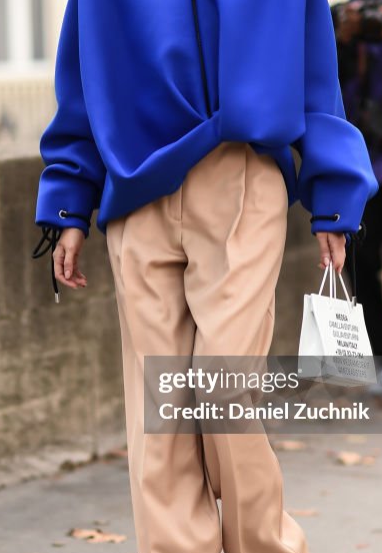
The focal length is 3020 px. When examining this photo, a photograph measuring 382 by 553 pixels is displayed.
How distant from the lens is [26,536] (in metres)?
9.65

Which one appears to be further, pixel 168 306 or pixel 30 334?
pixel 30 334

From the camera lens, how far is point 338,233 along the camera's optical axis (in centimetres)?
707

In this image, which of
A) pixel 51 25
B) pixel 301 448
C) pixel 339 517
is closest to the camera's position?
pixel 339 517

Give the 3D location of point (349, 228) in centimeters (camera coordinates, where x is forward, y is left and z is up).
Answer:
(702, -37, 11)

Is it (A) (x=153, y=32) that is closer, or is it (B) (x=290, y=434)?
(A) (x=153, y=32)

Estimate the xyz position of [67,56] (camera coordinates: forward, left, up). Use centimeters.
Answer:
(728, 30, 53)

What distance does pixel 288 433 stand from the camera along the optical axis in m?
12.6

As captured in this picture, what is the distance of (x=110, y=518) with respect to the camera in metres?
10.1

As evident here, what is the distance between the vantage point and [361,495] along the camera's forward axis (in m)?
10.7

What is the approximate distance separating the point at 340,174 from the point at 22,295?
3.85 m

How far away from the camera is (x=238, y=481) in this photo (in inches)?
269

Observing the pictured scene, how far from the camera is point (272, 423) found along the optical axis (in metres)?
12.8

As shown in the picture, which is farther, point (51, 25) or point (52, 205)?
point (51, 25)

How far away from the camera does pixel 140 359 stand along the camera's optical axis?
694 cm

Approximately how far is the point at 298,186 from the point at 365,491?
376cm

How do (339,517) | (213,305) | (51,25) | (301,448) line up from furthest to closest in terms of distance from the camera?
(51,25)
(301,448)
(339,517)
(213,305)

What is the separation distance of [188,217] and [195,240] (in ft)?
0.18

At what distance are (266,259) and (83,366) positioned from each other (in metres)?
4.58

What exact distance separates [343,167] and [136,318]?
591 millimetres

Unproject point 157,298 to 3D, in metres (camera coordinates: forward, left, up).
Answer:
(6.93, 0.08, -0.05)

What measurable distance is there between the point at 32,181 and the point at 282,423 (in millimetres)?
2382

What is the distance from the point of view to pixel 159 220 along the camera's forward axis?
6978 mm
